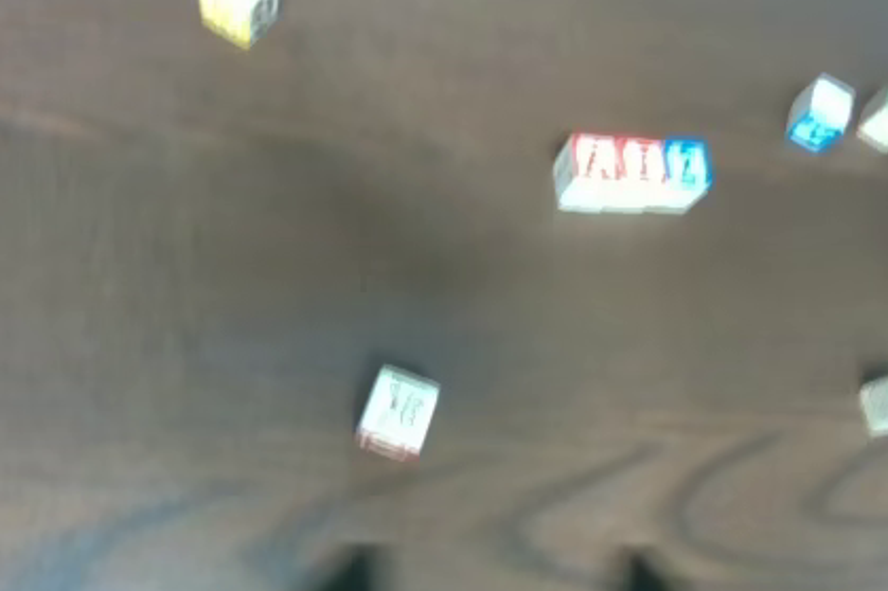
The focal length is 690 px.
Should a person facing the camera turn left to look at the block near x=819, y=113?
yes
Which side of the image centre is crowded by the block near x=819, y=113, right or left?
right
